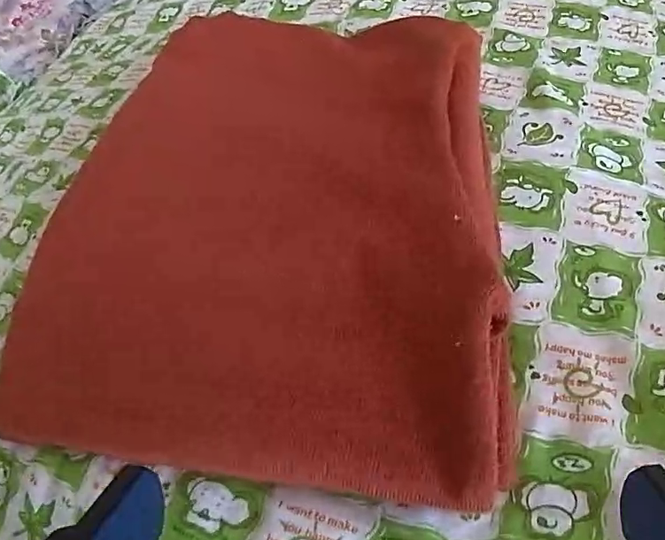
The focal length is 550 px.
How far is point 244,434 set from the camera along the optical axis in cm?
18.3

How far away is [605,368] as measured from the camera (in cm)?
20.0

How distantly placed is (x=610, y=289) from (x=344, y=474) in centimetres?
14.4

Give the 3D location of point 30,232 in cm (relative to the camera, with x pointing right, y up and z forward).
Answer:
(-21.6, 3.1, 34.9)

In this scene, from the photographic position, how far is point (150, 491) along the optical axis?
0.337 feet

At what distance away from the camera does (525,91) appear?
12.74 inches

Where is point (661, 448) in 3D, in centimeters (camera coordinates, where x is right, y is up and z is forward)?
(12.2, -6.5, 17.0)

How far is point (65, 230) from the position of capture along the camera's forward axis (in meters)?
0.253

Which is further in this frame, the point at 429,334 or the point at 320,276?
the point at 320,276

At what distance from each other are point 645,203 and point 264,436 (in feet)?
0.710

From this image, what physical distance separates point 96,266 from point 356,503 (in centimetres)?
15.5

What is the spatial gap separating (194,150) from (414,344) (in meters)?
0.162

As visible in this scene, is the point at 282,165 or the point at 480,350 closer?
the point at 480,350

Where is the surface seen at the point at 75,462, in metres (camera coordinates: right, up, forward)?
(-0.121, -0.085, 0.223)

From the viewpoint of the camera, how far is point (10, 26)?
20.50 inches

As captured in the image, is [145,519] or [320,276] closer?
[145,519]

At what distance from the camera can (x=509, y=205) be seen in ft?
0.868

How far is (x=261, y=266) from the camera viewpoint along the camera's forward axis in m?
0.219

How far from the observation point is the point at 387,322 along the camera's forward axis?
191mm

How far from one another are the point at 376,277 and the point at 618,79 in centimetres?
24.9

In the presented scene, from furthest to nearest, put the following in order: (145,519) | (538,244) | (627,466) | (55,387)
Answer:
(538,244), (55,387), (627,466), (145,519)

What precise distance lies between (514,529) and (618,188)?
18.3 cm

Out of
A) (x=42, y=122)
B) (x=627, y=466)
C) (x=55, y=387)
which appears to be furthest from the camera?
(x=42, y=122)
